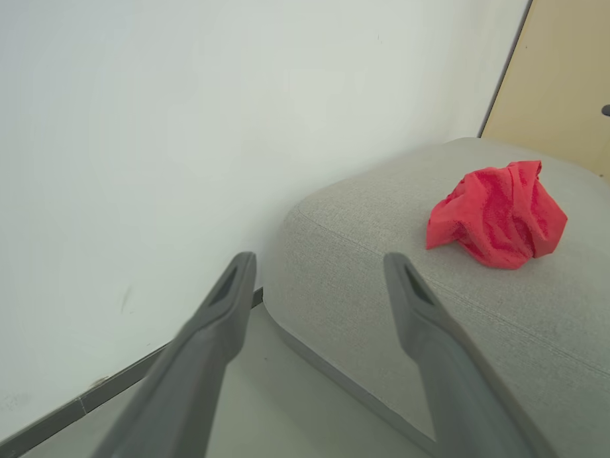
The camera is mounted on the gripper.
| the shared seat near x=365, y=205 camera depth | 502mm |
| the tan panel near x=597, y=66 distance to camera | 1433mm |
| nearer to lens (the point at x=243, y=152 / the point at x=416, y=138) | the point at x=243, y=152 |
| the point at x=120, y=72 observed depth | 349mm |
